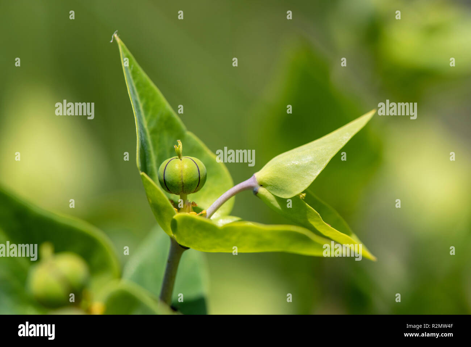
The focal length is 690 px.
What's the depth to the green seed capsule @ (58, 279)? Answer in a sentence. Relative to the camera, the green seed capsule @ (58, 279) sits at a depth of 0.146 meters.
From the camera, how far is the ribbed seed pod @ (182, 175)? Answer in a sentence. Looking through the camera, the ribbed seed pod @ (182, 175) is about 0.133 meters away.
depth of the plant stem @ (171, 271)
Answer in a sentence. Relative to the camera, the plant stem @ (171, 271) sits at a depth of 0.136 meters.
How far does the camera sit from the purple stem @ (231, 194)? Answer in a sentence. The camera is separated from the purple stem @ (231, 194) by 0.132 meters.
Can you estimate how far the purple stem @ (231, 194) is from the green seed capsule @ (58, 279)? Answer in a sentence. The actual distance between the green seed capsule @ (58, 279) and the purple stem @ (231, 194) is close to 0.044 meters.
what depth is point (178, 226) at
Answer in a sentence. Measured from the camera, point (178, 226) is 0.129 meters away.
